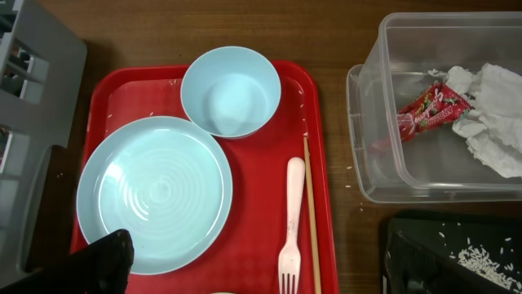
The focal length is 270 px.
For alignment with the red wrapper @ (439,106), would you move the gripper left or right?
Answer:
right
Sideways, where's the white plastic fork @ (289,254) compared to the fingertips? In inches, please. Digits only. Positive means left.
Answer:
-1.3
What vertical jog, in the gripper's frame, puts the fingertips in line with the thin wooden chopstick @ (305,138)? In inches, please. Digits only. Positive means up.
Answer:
-2.4
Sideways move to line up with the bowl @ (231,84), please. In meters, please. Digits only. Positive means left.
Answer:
+0.039
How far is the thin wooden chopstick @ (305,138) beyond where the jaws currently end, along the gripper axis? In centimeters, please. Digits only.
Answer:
24.3
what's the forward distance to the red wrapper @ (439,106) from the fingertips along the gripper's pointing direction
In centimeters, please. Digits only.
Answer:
25.5
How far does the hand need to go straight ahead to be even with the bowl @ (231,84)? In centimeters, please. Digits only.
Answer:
29.2
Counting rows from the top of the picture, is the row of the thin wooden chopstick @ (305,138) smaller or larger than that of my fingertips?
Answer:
smaller
